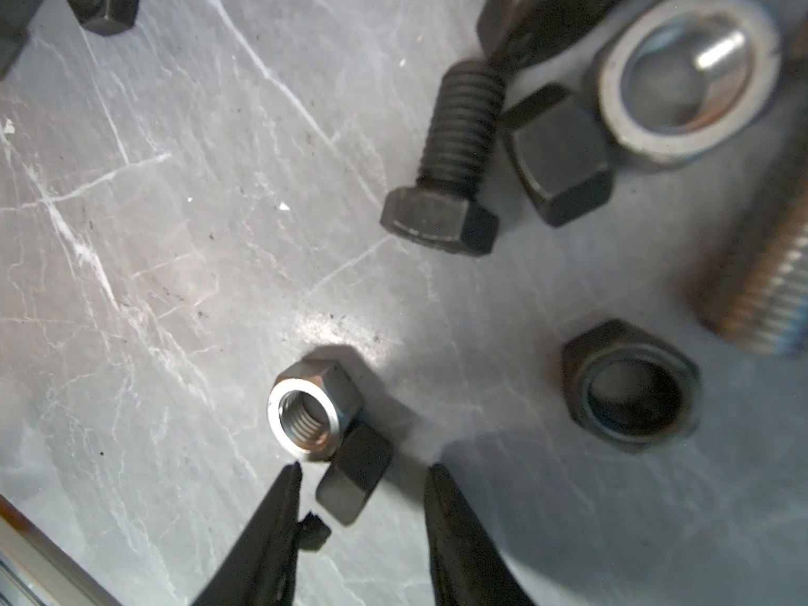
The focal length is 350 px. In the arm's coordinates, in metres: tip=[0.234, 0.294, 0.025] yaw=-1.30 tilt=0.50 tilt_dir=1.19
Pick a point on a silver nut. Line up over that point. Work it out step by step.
Silver nut: at (307, 417)
Where the gripper would land: (359, 482)
Error right in the picture ≈ -0.019 m
Error up in the picture ≈ 0.011 m
Picture right, in the arm's axes = (cos(yaw), sin(yaw)) = (cos(-1.30), sin(-1.30)) = (0.267, -0.964)
Picture up, in the arm's axes = (-sin(yaw), cos(yaw)) = (0.964, 0.267)
Move = error right · picture right + error up · picture up = -0.019 · (0.267, -0.964) + 0.011 · (0.964, 0.267) = (0.006, 0.021) m
New position = tip + move = (0.234, 0.294) + (0.006, 0.021) = (0.240, 0.315) m
Length of the move = √(0.006² + 0.021²) = 0.022 m
Lined up before moving (within 0.02 m)? 0.022 ≥ 0.02, so no
